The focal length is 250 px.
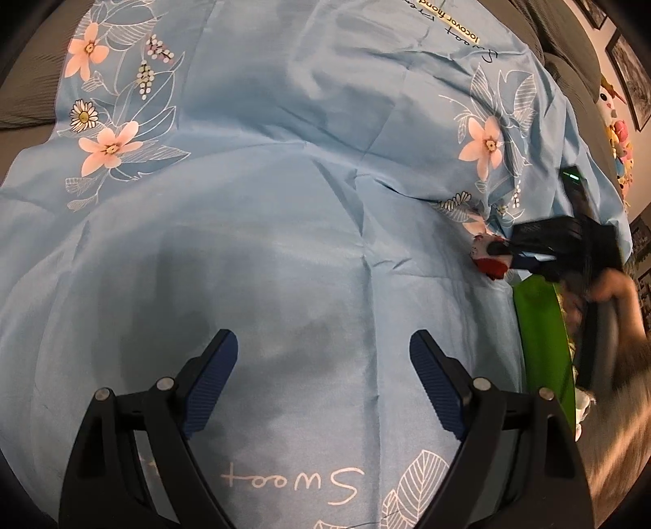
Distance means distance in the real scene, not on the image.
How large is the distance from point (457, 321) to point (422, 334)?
0.156m

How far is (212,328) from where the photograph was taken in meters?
0.151

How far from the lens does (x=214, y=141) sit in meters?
0.257

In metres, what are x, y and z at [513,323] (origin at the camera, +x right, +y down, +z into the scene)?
(0.259, 0.080, 0.267)

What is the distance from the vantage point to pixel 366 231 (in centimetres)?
25.1

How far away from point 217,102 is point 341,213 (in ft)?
0.688

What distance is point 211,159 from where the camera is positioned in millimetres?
228

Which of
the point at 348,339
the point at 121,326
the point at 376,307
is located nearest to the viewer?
the point at 121,326

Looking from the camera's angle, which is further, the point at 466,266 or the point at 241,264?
the point at 466,266

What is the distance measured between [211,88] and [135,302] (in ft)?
0.842

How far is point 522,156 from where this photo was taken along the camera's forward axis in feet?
0.884

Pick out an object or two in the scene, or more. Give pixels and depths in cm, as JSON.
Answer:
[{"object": "cloth", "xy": [265, 204], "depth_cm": 22.7}]

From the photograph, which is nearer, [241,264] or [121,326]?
[121,326]

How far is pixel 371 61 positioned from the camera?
0.211m

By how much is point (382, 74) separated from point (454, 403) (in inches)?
12.22

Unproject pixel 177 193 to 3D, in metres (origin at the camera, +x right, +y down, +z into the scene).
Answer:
(-0.136, -0.067, 0.193)

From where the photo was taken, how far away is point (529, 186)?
304mm

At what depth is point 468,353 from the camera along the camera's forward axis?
21.0 cm
